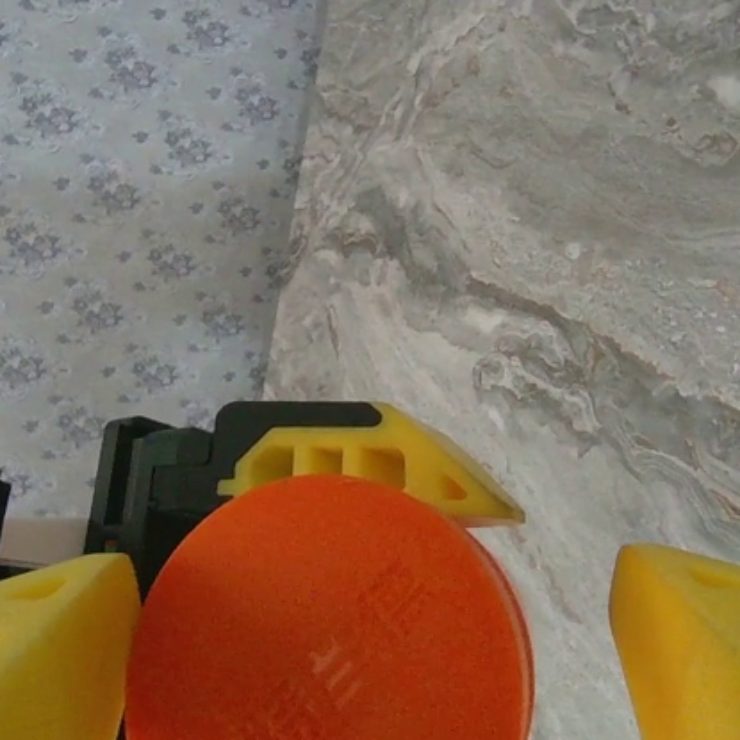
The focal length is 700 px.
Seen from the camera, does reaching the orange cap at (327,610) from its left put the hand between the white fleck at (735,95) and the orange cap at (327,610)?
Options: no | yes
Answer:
no
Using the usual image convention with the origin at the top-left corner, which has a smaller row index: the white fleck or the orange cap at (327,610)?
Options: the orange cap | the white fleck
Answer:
the white fleck
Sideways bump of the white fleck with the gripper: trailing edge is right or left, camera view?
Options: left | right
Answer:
left
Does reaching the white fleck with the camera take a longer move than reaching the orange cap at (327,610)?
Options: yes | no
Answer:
yes
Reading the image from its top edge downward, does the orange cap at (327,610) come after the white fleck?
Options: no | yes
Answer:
yes
